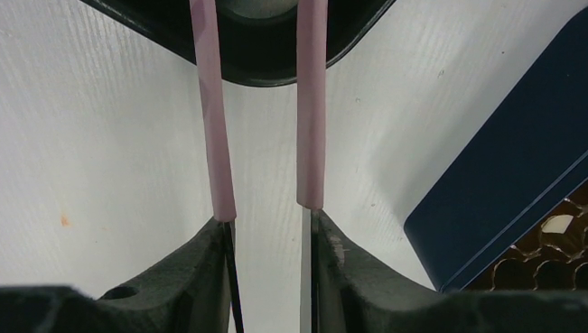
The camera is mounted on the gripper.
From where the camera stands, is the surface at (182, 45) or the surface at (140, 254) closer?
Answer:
surface at (182, 45)
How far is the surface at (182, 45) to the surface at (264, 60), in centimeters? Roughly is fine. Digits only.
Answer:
3
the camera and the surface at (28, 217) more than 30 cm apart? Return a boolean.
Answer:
false
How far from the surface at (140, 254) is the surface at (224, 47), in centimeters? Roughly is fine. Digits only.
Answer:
15
